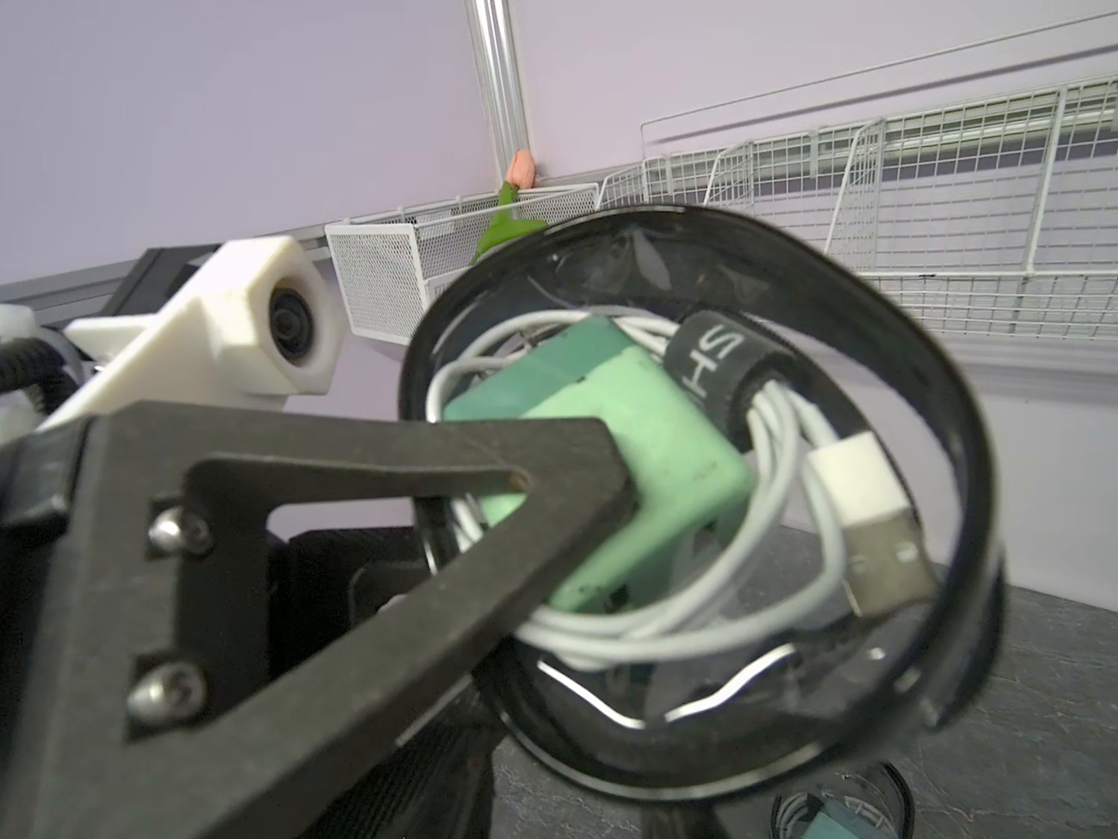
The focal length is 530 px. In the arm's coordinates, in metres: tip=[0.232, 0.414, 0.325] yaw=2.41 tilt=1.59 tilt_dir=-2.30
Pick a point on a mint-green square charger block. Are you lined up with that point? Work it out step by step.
Mint-green square charger block: at (659, 444)
Going straight down, the gripper lands at: (562, 763)
Gap right in the picture ~ 0.025 m
Gap up in the picture ~ 0.013 m
Picture right, in the arm's axes = (cos(yaw), sin(yaw)) = (cos(2.41), sin(2.41)) = (-0.744, 0.668)
Picture up, in the arm's axes = (-sin(yaw), cos(yaw)) = (-0.668, -0.744)
Move = gap right * picture right + gap up * picture up = 0.025 * (-0.744, 0.668) + 0.013 * (-0.668, -0.744) = (-0.027, 0.007) m
Goal = tip + move = (0.232, 0.414) + (-0.027, 0.007) = (0.205, 0.421) m
Distance to move = sqrt((-0.027)**2 + 0.007**2) = 0.028 m
Lined up (within 0.02 m)? 0.028 >= 0.02, so no
